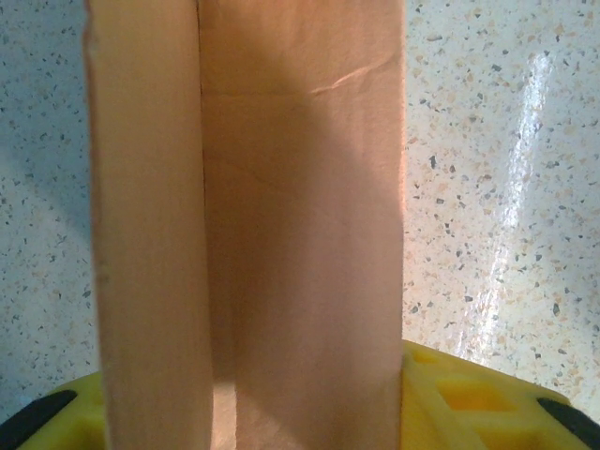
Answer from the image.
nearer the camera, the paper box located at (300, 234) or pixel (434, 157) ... paper box located at (300, 234)
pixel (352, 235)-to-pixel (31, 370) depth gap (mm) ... 123
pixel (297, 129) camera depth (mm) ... 73
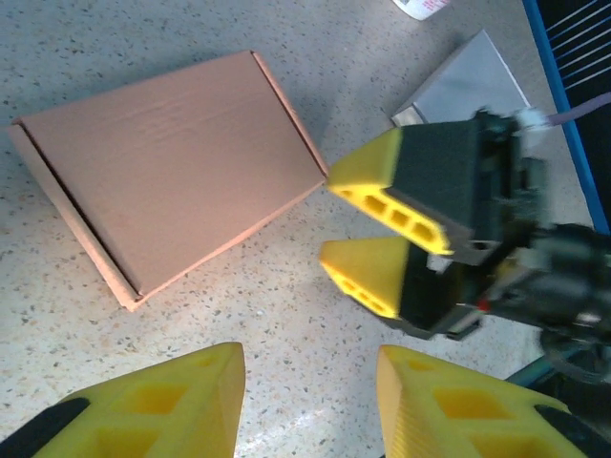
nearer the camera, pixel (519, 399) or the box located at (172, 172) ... pixel (519, 399)
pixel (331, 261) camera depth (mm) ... 248
